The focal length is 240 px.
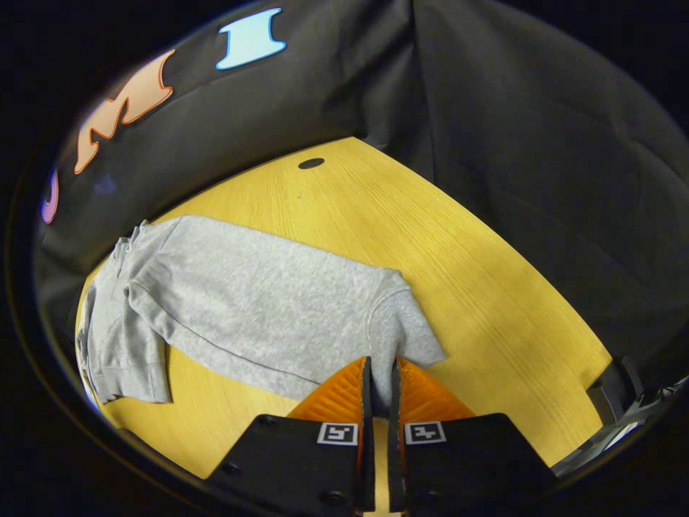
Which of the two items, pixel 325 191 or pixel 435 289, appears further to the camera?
pixel 325 191

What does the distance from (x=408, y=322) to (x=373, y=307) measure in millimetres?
30

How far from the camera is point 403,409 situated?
0.246 feet

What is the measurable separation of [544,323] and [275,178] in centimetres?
47.4

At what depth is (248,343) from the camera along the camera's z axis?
0.575 feet

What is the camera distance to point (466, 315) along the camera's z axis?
0.520ft

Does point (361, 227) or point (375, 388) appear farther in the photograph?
point (361, 227)

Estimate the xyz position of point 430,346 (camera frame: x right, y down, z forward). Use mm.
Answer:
(58, 70, 141)

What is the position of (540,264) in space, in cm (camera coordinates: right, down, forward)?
(53.9, 1.5, 47.2)

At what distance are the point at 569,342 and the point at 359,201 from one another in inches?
11.84

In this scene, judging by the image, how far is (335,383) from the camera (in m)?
0.102

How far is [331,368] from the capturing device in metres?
0.149

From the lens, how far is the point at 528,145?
13.30 inches

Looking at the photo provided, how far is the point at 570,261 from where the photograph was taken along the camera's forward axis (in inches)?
14.45

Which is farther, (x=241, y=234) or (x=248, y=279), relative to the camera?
(x=241, y=234)

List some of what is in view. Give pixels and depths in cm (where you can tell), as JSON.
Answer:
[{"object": "dark fixture", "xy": [614, 391]}, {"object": "table", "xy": [496, 287], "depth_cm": 17.0}]

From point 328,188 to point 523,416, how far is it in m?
0.384

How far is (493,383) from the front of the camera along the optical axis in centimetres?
11.4
